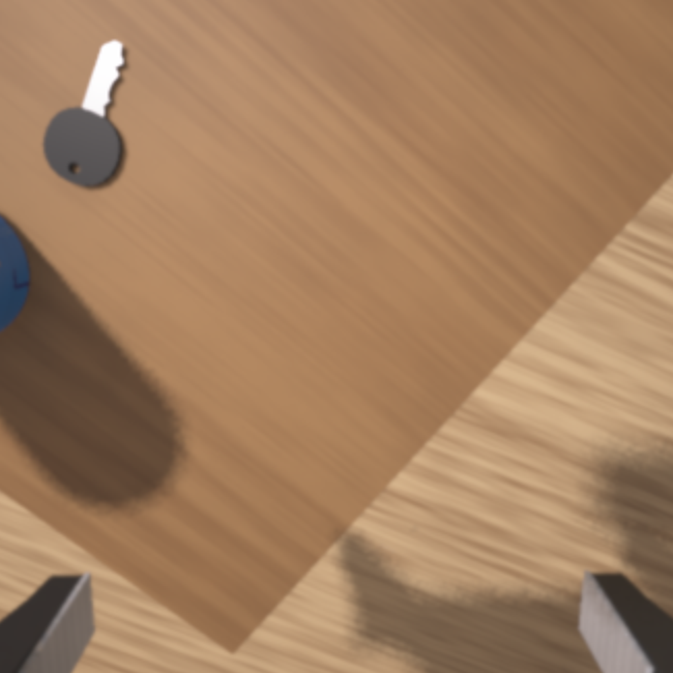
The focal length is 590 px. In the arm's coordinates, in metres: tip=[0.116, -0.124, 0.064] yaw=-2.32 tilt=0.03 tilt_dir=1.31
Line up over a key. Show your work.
Key: pixel (88, 129)
Spot straight below the gripper: (346, 398)
Gap right in the picture ≈ -0.091 m
Gap up in the picture ≈ 0.099 m
Picture right, in the arm's axes = (cos(yaw), sin(yaw)) = (cos(-2.32), sin(-2.32)) = (-0.681, -0.732)
Picture up, in the arm's axes = (-sin(yaw), cos(yaw)) = (0.732, -0.681)
Move = gap right * picture right + gap up * picture up = -0.091 * (-0.681, -0.732) + 0.099 * (0.732, -0.681) = (0.134, -0.001) m
Target = tip + move = (0.116, -0.124) + (0.134, -0.001) = (0.250, -0.125) m
Length of the move = sqrt(0.134^2 + (-0.001)^2) = 0.134 m
Already lined up (within 0.02 m)? 0.134 >= 0.02, so no
